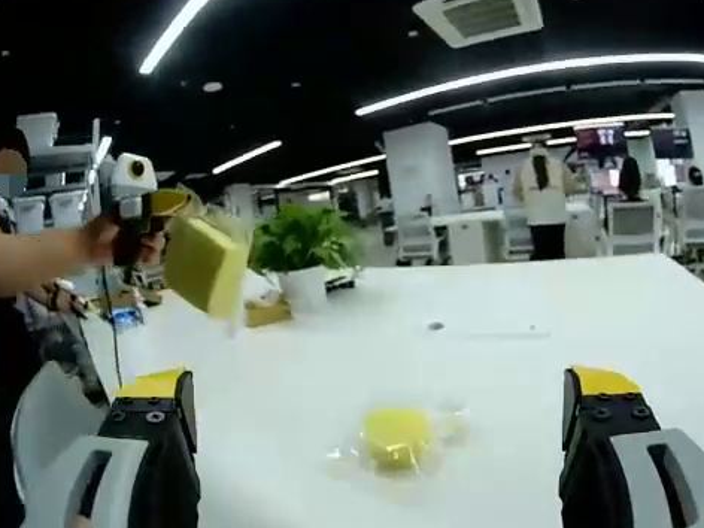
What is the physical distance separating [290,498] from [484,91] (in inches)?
212.28

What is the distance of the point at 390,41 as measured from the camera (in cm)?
257.4

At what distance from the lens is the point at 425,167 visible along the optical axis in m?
5.547

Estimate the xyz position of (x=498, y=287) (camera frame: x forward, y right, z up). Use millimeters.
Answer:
(828, 414, -72)

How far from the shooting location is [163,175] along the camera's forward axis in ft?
17.114

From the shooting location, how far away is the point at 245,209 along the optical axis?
18.772 feet

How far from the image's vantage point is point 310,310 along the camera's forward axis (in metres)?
0.938

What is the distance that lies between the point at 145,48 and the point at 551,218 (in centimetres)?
394.5

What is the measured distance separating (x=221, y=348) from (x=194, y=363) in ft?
0.302

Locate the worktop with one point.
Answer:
(613, 316)

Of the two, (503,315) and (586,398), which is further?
(503,315)

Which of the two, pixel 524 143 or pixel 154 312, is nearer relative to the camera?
pixel 154 312

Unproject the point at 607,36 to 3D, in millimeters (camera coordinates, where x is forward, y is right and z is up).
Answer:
(1938, 2858, 2521)

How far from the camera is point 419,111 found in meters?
4.968

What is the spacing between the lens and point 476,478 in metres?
0.247

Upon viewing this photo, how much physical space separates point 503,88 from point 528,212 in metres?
2.995

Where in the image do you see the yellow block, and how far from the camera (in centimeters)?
(396, 437), 29.9 centimeters

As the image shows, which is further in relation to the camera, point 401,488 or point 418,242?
point 418,242

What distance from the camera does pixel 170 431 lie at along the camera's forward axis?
0.069 metres
